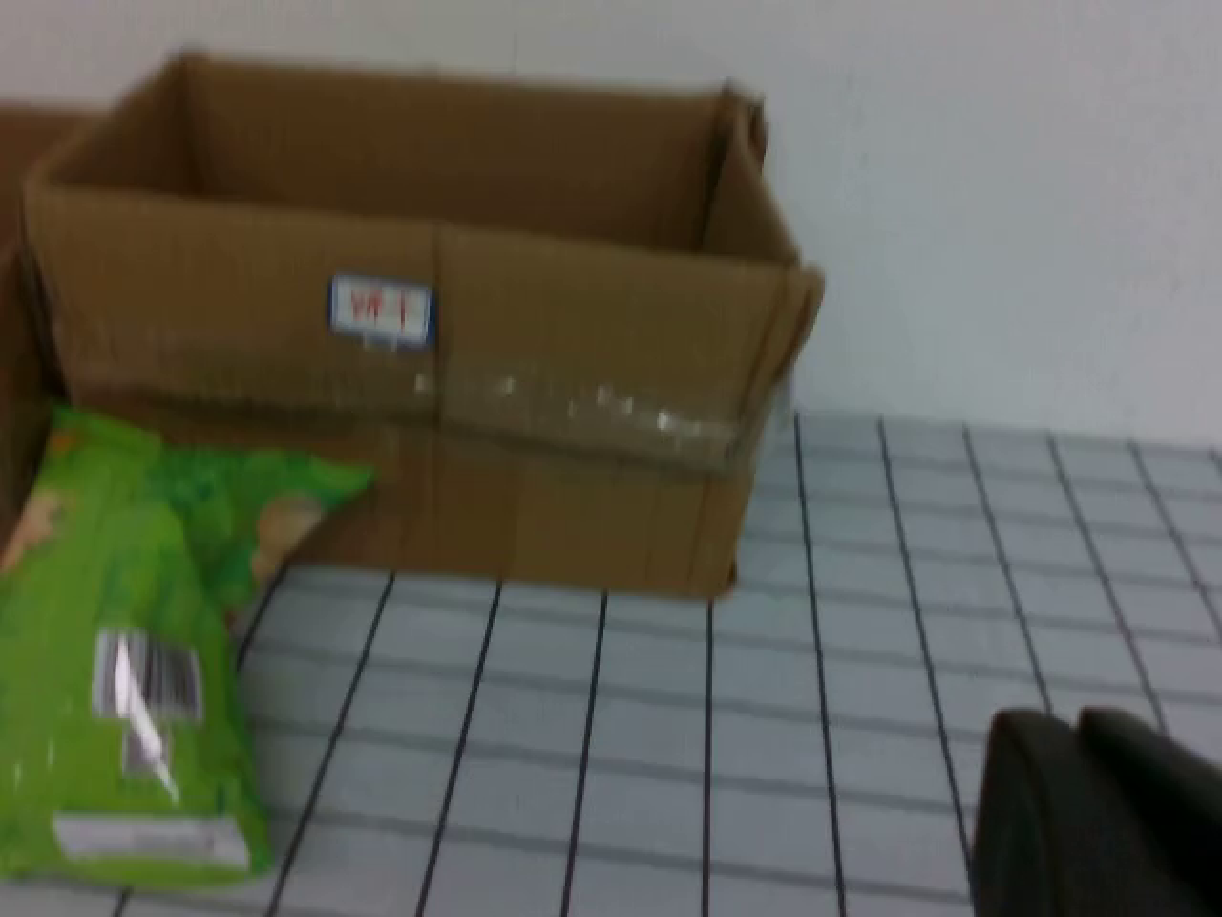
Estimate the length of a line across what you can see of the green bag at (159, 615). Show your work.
True size ~ 15.6 cm
Endpoints: (91, 879), (202, 450)
Size in pixels = sqrt((202 - 91)**2 + (879 - 450)**2) = 443 px
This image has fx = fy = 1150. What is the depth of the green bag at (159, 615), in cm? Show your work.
Depth = focal length * true size / size in pixels = 1150 * 15.6 / 443 = 40.5 cm
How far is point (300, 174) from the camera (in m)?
0.563
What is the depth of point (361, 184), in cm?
56.4
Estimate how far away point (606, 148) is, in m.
0.550
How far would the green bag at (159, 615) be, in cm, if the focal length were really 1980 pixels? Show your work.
Depth = focal length * true size / size in pixels = 1980 * 15.6 / 443 = 69.7 cm
